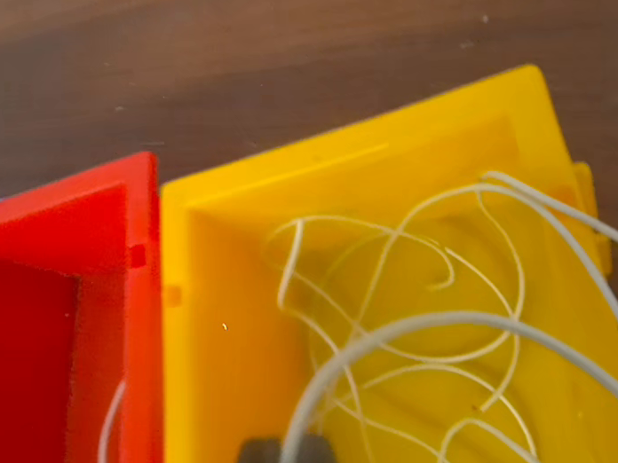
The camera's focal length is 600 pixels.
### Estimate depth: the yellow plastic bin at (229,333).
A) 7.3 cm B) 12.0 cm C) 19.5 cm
C

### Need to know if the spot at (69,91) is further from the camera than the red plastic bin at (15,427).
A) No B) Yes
B

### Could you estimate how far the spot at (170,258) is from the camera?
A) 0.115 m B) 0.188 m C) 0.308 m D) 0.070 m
B

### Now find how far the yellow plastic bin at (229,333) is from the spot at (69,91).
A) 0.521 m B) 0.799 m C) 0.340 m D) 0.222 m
D

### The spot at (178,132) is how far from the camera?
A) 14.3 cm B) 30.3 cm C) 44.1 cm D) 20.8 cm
B

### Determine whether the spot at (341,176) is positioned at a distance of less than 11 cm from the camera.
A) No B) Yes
A

